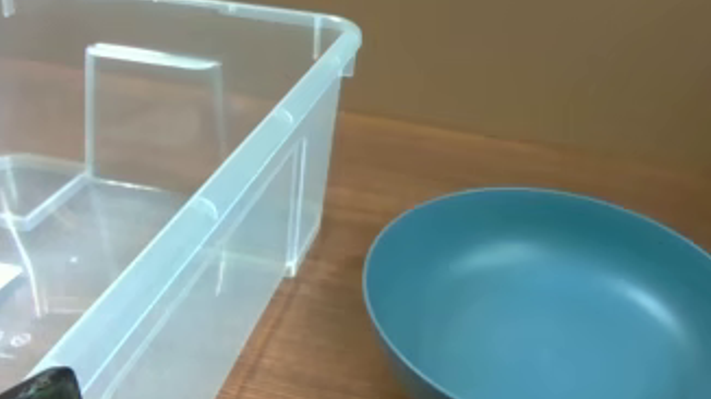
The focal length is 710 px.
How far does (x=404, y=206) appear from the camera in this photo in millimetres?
517

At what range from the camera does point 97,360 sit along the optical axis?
0.637ft

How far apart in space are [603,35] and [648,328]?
0.875 ft

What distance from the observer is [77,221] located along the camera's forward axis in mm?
474

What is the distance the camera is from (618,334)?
0.398 metres

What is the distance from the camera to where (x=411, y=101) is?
0.637m

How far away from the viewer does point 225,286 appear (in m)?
0.323

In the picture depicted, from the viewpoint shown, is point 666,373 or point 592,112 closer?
point 666,373

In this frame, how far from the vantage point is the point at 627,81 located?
0.571 metres

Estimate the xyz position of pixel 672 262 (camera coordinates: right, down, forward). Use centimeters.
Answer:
(18.8, 3.8, 40.3)

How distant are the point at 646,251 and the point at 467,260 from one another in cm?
10.9

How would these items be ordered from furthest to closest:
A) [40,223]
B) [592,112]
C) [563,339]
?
1. [592,112]
2. [40,223]
3. [563,339]

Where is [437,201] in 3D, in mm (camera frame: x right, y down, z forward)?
(50, 1, 423)

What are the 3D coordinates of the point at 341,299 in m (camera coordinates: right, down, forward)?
(-0.007, 0.058, 0.422)

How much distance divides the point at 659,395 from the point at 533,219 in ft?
0.433

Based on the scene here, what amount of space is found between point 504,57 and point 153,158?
11.57 inches

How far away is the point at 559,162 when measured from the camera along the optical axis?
590 mm

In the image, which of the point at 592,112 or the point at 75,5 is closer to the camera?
the point at 75,5

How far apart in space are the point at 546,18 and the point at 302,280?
0.302 meters

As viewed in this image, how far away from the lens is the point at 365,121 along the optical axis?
643mm

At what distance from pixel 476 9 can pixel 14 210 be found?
37.1cm

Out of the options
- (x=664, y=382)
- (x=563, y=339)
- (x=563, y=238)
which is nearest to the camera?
(x=664, y=382)

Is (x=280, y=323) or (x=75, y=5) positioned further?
(x=75, y=5)
